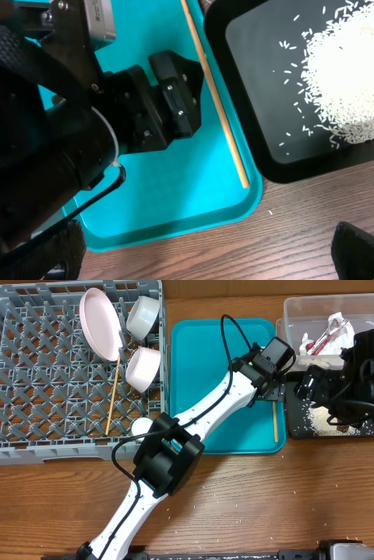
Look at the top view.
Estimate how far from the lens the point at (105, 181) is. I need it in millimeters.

About 378 mm

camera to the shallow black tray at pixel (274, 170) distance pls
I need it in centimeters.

About 27.4 cm

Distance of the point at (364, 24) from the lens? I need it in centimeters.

About 22.3 cm

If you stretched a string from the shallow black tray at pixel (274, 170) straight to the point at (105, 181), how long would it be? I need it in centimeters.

About 23.5 cm

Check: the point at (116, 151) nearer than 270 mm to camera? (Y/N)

Y

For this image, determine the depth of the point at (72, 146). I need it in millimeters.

About 158 mm

